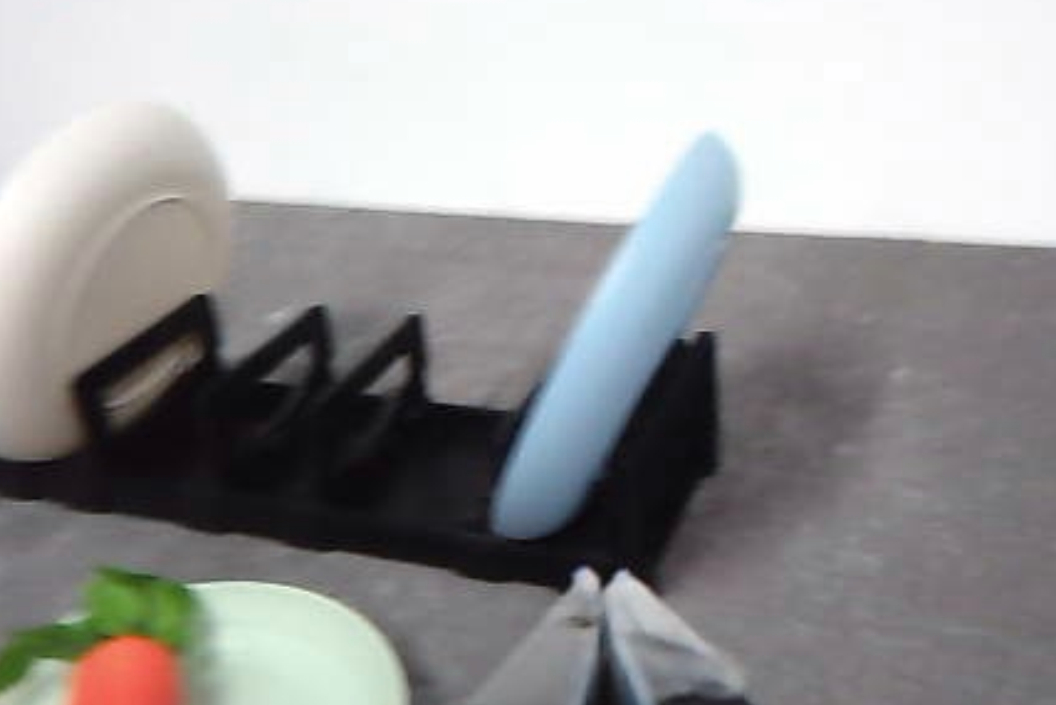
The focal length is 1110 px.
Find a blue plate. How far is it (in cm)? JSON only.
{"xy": [649, 293], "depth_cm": 39.7}
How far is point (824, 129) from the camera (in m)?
0.780
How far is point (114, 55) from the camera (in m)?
0.943
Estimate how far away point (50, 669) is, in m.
0.468
